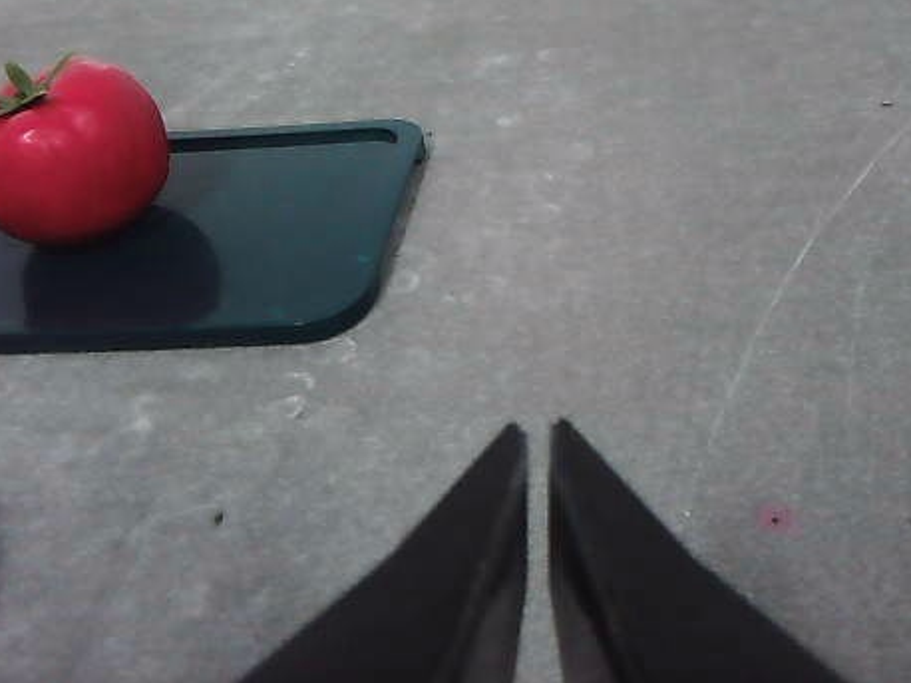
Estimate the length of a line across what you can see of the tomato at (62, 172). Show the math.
True size ≈ 7.1 cm
Opposite edges: (49, 71), (72, 242)
Size in the image = √((72 - 49)² + (242 - 71)²) = 173 px
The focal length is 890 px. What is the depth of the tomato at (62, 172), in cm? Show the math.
Distance from the camera = focal length · true size / size in the image = 890 · 7.1 / 173 = 36.5 cm
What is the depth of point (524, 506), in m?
0.115
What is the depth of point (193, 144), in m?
0.458
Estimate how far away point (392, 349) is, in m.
0.321
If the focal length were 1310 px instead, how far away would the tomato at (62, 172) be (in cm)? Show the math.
Distance from the camera = focal length · true size / size in the image = 1310 · 7.1 / 173 = 53.8 cm
